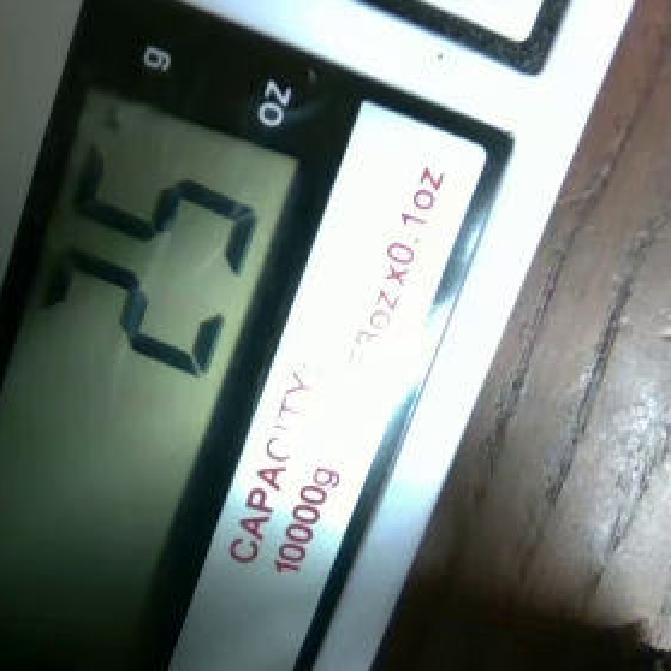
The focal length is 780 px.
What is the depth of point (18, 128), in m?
0.07
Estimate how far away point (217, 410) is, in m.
0.07
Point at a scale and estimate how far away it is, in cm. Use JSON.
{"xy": [3, 289], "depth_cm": 7.0}
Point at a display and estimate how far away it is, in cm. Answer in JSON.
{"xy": [169, 198], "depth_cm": 7.0}
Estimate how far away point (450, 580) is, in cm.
9.2
